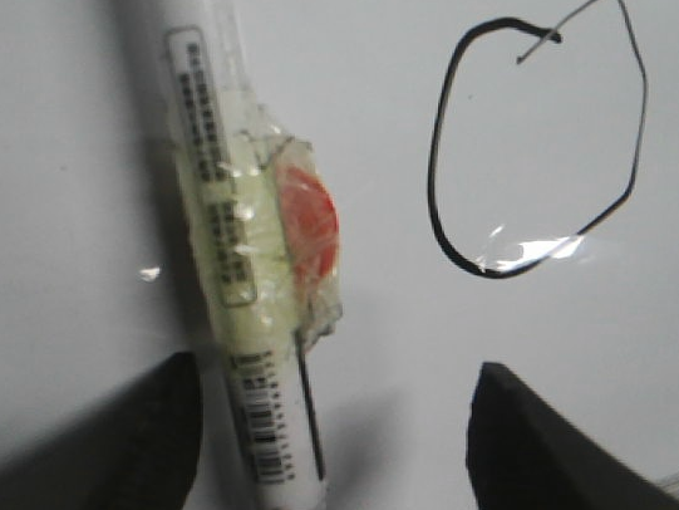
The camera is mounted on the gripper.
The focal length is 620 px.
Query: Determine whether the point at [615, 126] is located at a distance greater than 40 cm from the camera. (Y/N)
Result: N
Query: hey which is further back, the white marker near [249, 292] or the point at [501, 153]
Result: the point at [501, 153]
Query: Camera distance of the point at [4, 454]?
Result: 11.8 cm
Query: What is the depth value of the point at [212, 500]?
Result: 13.5 cm
